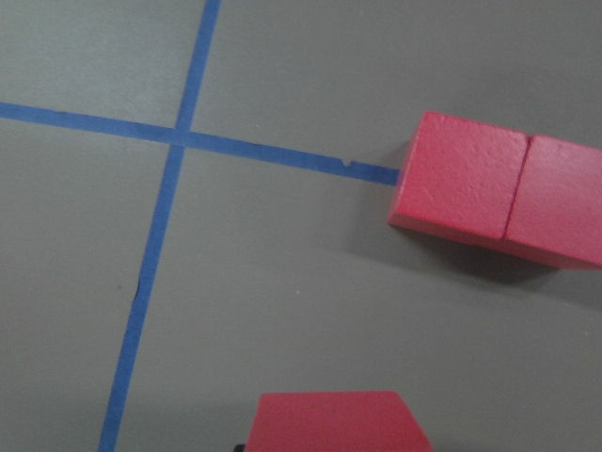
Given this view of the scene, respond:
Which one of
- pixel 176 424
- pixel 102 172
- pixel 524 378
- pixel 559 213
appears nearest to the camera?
pixel 559 213

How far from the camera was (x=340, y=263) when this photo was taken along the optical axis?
252mm

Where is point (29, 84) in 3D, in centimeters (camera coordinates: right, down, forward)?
(-18.1, -9.6, 29.1)

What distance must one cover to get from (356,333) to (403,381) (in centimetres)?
3.6

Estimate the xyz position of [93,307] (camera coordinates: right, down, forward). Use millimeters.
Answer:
(-128, 49, 270)

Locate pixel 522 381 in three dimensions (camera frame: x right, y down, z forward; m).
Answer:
(0.118, 0.082, 0.233)

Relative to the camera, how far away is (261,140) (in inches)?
10.44

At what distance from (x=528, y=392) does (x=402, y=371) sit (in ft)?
0.217

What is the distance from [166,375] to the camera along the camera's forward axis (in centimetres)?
26.0

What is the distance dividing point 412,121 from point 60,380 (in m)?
0.265

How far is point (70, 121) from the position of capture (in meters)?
0.283

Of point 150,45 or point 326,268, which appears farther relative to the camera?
point 150,45

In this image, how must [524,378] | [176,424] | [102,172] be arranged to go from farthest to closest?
[102,172] > [176,424] > [524,378]

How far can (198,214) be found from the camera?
267 millimetres

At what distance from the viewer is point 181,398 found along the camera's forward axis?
258mm

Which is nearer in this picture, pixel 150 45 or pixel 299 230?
pixel 299 230

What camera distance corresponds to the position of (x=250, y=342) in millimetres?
255

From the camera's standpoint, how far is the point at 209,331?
25.9 centimetres

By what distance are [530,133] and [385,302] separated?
4.92 inches

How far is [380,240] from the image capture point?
0.250m

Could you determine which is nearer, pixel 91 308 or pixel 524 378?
pixel 524 378

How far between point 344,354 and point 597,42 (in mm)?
225
